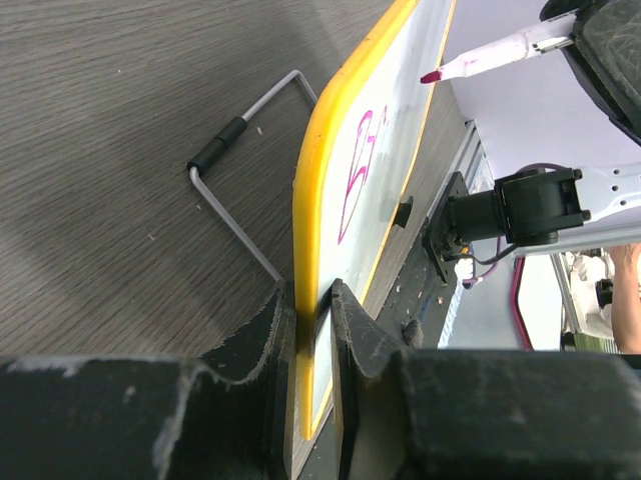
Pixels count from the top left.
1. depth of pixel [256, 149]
The camera sees pixel [256, 149] at a depth of 26.6 cm.
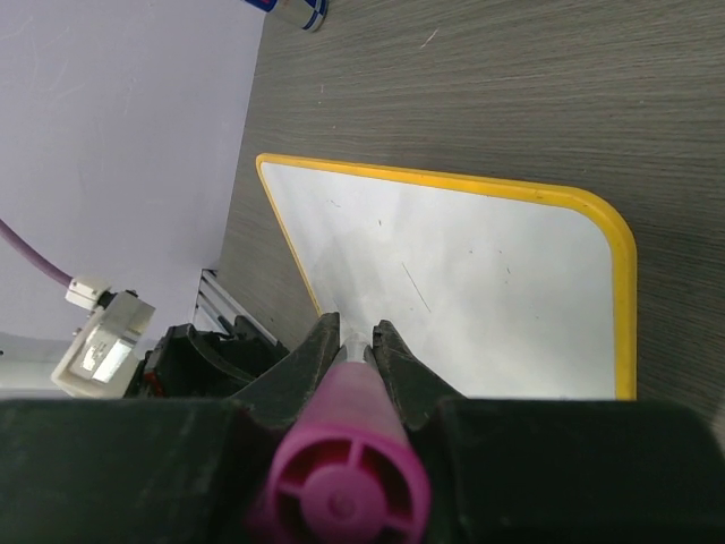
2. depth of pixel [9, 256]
The camera sees pixel [9, 256] at a depth of 66.0 cm.
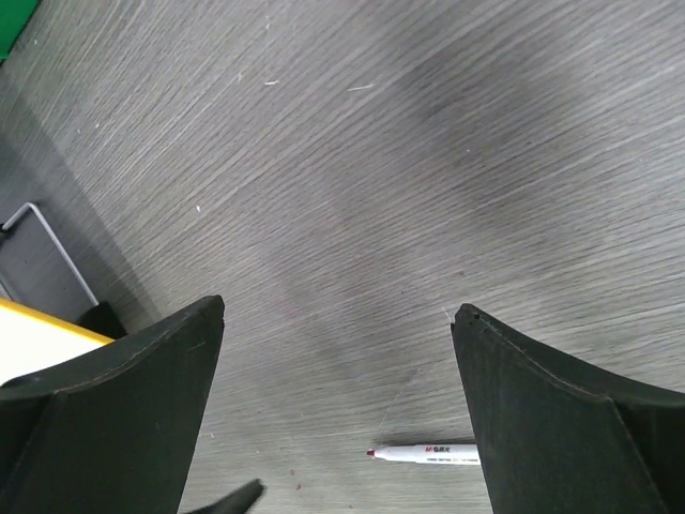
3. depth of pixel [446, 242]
The camera sees pixel [446, 242] at a depth of 19.5 cm.
